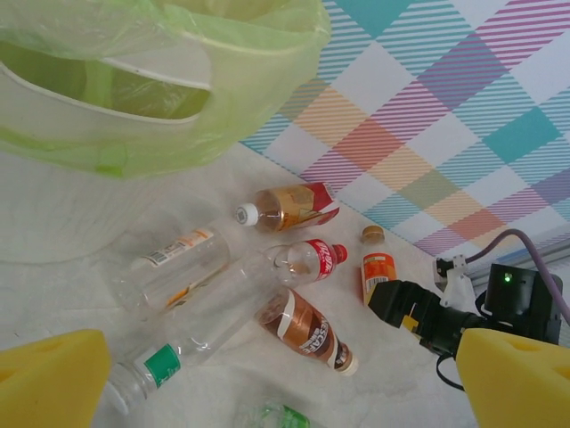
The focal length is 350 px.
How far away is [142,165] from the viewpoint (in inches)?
7.55

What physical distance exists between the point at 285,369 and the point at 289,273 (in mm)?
121

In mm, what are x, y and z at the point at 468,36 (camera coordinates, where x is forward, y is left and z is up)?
(448, -244, 232)

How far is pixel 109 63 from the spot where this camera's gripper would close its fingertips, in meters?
0.123

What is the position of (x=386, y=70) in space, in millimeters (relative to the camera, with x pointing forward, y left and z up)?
(493, -152, 204)

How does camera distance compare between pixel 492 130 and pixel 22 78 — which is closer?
pixel 22 78

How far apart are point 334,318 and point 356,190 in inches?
10.52

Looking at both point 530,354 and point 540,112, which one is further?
point 540,112

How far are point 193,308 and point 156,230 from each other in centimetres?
12.1

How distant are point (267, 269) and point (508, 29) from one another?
16.84 inches

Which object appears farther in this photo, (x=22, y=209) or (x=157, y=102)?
(x=22, y=209)

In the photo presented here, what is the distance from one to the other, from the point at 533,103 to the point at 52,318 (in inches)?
26.52

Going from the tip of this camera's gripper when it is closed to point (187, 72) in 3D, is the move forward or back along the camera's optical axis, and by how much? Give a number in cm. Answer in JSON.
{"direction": "forward", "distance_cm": 5.7}

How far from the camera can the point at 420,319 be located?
1.489 ft

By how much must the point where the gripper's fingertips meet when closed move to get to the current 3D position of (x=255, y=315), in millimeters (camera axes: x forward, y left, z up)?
(307, 29, -79)

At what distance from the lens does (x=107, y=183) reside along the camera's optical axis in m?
0.214

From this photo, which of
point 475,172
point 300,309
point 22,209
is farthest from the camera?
point 475,172

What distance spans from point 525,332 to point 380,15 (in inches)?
16.06

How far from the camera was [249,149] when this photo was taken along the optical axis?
59.7cm

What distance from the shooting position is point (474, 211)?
2.373 ft

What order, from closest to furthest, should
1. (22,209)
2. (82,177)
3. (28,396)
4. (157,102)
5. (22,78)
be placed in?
(28,396)
(22,78)
(157,102)
(82,177)
(22,209)

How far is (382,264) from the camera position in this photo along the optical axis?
1.929ft

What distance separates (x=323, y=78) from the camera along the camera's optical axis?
1.665ft

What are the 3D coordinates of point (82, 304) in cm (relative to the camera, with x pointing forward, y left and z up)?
(33.5, 19.1, -8.6)

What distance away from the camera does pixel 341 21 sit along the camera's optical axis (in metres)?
0.445

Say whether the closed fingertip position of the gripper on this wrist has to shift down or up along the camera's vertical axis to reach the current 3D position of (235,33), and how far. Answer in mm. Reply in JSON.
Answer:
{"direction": "up", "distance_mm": 114}

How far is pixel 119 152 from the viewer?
178 millimetres
